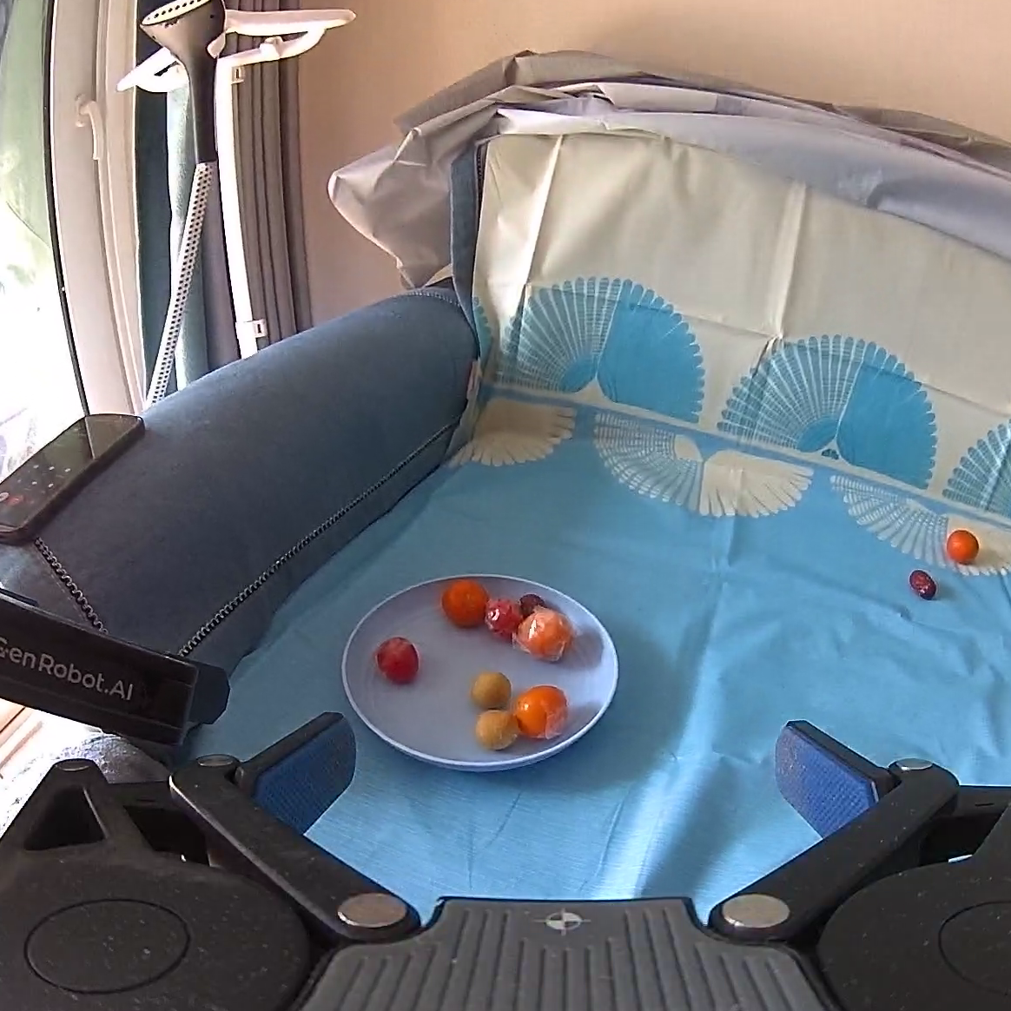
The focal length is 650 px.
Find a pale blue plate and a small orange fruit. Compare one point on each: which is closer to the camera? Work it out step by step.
Pale blue plate: at (424, 718), depth ≈ 43.5 cm
Small orange fruit: at (960, 546), depth ≈ 61.7 cm
Compare the depths: 43.5 < 61.7
Closer: pale blue plate
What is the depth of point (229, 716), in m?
0.403
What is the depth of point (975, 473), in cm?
69.0
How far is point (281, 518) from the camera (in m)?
0.504
